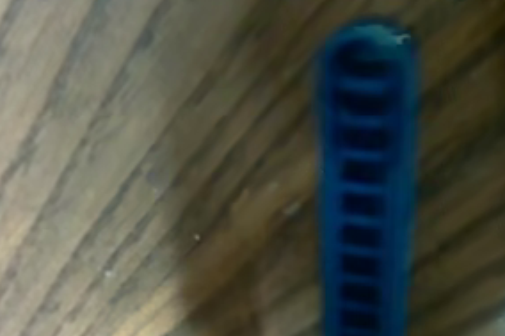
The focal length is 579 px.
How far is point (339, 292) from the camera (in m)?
0.08
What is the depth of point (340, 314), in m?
0.08
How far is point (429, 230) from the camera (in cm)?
8.1
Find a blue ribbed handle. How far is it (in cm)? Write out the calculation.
Position in the image: (362, 244)
Edges: (321, 274), (410, 274)
Apparent size = 410 - 321 = 89 px
Actual size ≈ 1.2 cm
Depth = focal length · actual size / apparent size = 579 · 1.2 / 89 = 7.8 cm
